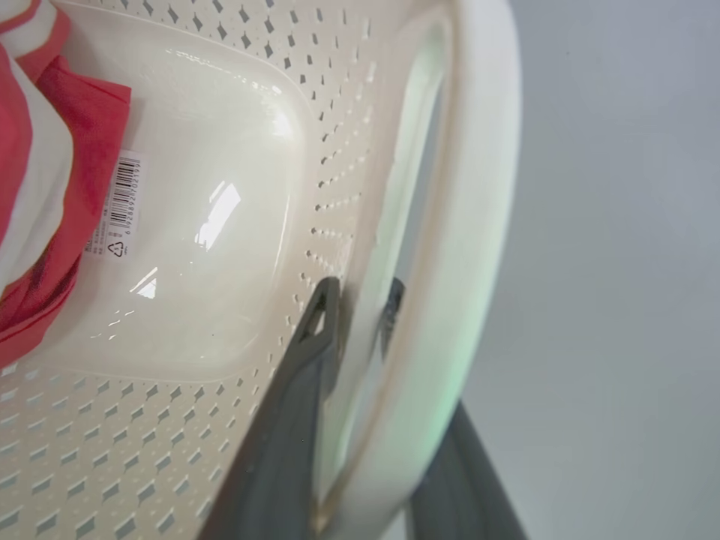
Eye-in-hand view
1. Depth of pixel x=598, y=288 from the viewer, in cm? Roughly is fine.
28cm.
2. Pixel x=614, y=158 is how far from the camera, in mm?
281mm.
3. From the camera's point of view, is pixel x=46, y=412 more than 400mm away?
No.
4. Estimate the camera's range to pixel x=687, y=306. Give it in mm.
285mm.
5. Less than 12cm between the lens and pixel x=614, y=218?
No.
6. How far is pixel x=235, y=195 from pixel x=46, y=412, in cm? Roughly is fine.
16cm.
